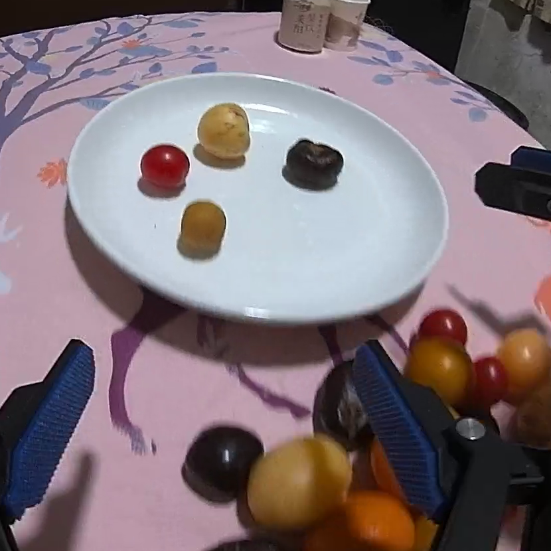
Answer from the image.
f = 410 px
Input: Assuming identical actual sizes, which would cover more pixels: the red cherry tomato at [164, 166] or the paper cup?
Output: The red cherry tomato
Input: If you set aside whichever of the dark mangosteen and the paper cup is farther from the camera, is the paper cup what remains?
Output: No
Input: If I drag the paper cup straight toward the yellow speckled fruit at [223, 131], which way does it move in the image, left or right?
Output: Left
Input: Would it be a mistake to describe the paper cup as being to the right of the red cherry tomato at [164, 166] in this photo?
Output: No
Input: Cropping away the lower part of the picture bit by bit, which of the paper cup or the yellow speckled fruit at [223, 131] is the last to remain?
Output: The paper cup
